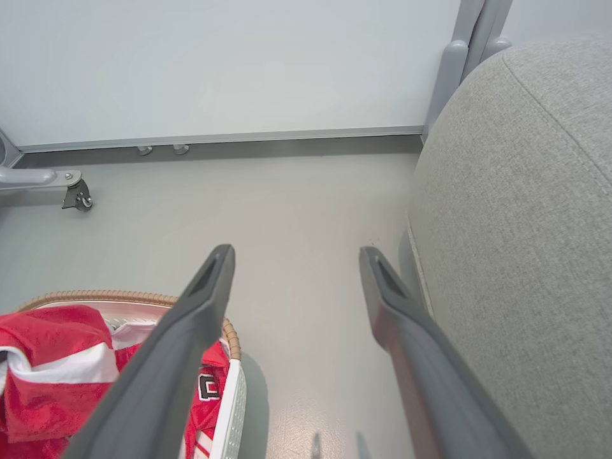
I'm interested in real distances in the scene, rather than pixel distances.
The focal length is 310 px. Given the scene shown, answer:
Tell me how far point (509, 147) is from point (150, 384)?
0.275 m

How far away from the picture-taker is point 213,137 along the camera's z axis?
26.29 inches

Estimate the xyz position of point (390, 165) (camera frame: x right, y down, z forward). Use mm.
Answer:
(178, -136, 680)

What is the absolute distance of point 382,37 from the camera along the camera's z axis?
1.699ft

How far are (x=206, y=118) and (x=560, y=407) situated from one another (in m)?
0.657

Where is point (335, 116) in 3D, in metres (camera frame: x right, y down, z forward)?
(0.057, -0.226, 0.629)

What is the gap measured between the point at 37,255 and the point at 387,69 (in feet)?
2.471

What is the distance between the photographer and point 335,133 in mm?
659

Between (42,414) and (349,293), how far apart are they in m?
0.391

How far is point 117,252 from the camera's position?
22.52 inches

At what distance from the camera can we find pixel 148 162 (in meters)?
0.741

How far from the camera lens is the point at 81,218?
634 mm

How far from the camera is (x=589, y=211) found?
0.182m

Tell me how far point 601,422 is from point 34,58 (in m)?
0.852

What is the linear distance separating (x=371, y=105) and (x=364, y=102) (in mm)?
15

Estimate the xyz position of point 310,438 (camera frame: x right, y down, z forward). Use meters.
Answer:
(0.005, 0.255, 0.381)

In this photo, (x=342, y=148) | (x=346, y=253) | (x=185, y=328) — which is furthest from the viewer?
(x=342, y=148)

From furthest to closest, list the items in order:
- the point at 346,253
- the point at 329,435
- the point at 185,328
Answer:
1. the point at 346,253
2. the point at 329,435
3. the point at 185,328

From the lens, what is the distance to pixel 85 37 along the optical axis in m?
0.505

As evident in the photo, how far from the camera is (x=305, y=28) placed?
50.5 centimetres

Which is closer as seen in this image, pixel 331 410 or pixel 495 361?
pixel 495 361

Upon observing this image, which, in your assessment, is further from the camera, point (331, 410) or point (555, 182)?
point (331, 410)

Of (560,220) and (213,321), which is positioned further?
(560,220)
